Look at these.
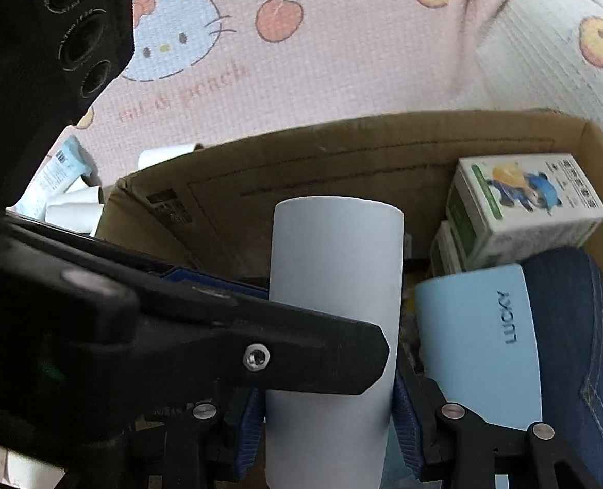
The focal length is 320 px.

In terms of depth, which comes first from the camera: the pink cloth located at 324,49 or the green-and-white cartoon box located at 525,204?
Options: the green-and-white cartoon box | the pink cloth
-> the green-and-white cartoon box
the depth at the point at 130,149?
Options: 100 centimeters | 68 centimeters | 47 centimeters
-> 47 centimeters
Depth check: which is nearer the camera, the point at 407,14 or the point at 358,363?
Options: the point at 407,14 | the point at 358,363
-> the point at 358,363
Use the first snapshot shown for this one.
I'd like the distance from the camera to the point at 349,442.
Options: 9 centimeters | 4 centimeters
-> 9 centimeters
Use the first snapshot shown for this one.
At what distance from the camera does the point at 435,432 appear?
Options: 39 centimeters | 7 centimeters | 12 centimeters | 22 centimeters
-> 7 centimeters
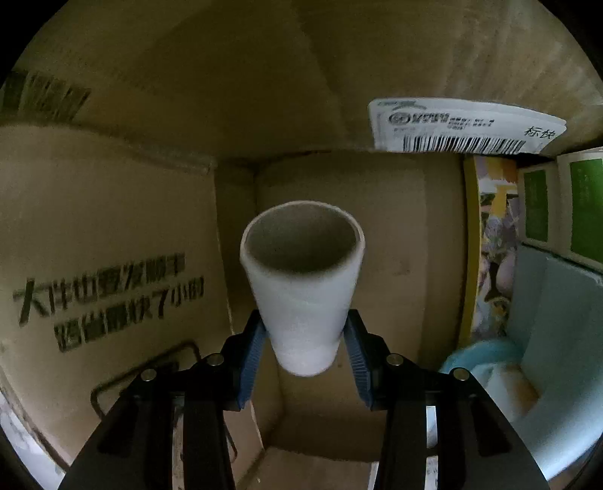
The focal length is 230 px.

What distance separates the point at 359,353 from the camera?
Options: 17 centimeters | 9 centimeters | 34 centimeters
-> 9 centimeters
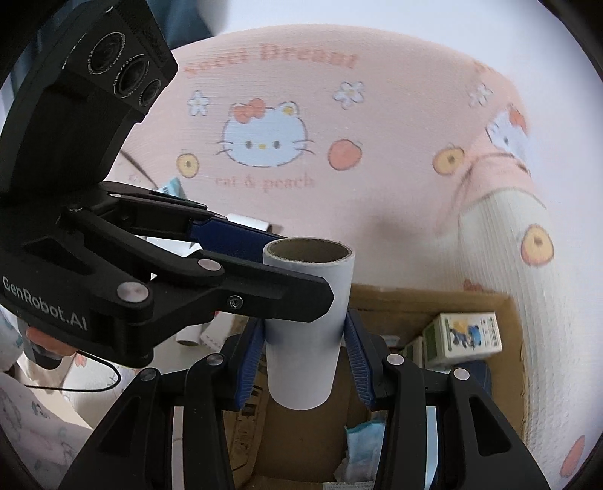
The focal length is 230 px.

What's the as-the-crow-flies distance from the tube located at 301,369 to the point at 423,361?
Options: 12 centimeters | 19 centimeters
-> 19 centimeters
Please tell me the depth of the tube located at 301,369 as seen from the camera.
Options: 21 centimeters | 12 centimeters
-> 12 centimeters
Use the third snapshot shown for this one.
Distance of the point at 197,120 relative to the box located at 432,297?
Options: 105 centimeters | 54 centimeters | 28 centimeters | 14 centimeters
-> 54 centimeters
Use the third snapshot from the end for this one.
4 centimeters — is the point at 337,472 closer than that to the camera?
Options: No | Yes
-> No
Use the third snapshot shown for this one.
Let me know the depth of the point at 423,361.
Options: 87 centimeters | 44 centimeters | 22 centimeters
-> 22 centimeters
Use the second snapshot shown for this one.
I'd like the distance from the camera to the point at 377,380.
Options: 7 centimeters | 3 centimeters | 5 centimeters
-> 7 centimeters
